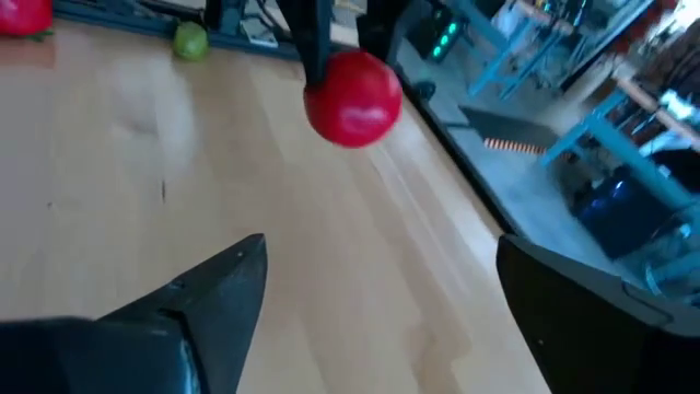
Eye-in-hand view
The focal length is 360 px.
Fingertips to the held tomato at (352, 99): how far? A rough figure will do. 14 cm
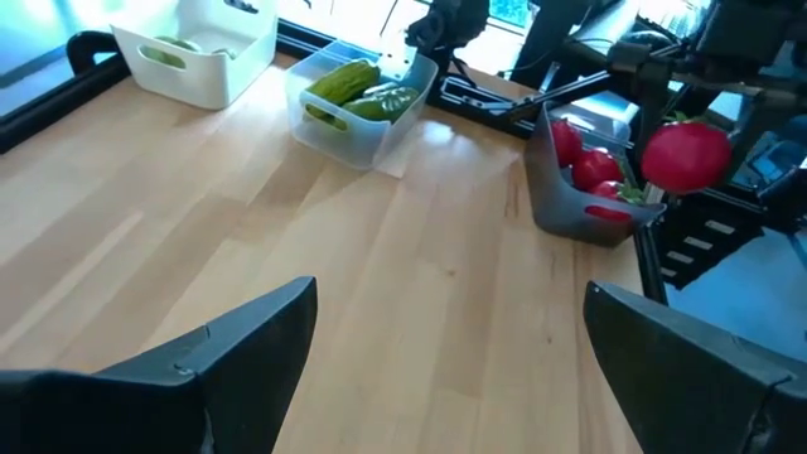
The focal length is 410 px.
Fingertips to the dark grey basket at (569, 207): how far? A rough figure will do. 42 cm
